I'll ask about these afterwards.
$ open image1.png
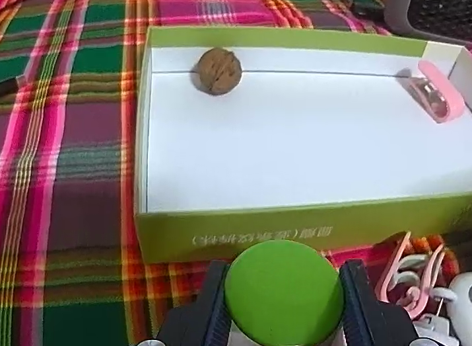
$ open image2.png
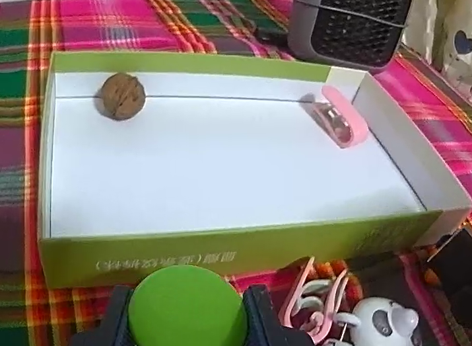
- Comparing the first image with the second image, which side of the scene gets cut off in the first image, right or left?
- Right.
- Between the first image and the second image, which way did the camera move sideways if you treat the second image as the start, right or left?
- Left.
